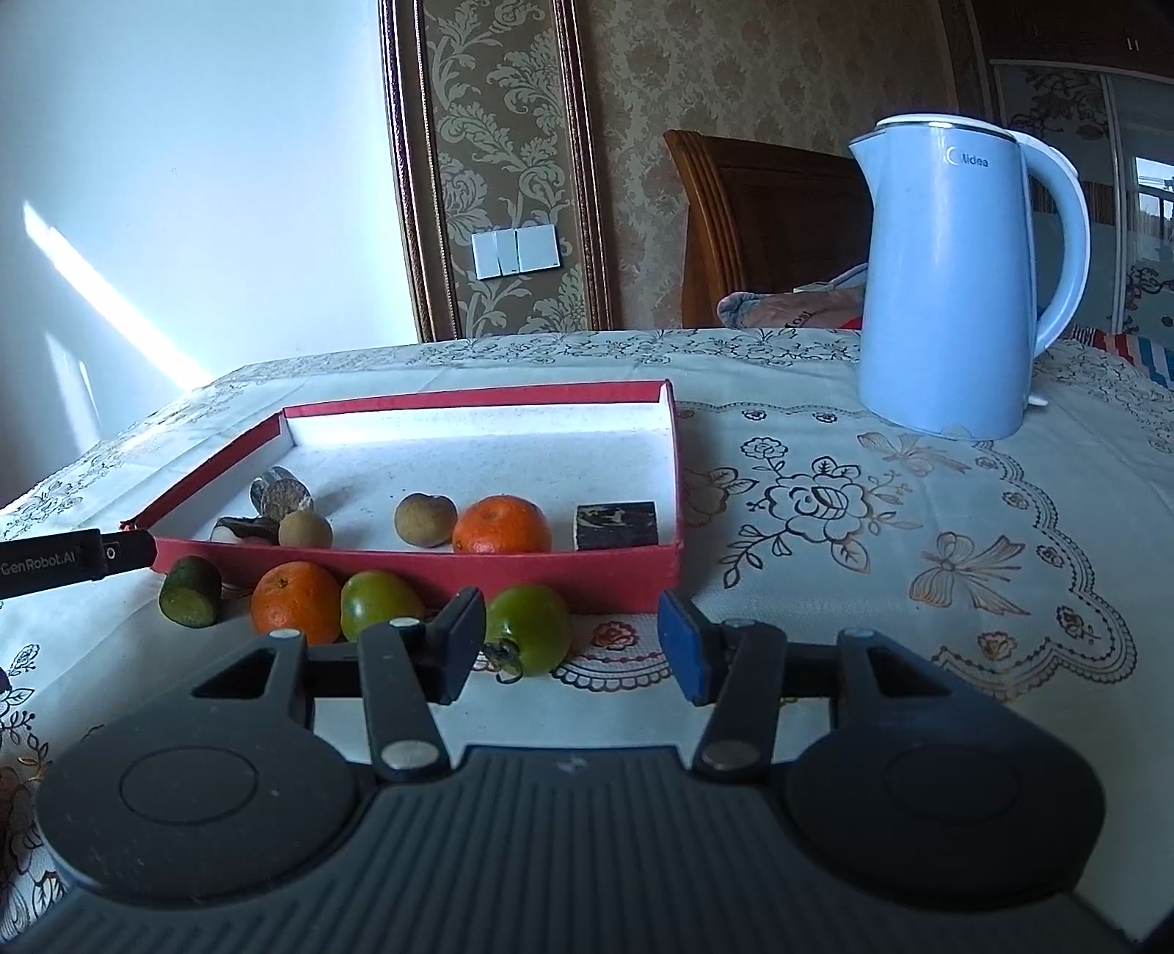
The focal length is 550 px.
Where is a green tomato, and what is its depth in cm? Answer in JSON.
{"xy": [530, 630], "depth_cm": 17.9}
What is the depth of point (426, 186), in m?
0.875
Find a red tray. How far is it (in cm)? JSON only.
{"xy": [411, 566], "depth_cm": 21.3}
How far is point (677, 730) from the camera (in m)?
0.160
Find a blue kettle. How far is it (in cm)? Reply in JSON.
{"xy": [946, 294], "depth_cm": 29.5}
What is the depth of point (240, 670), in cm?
6.9
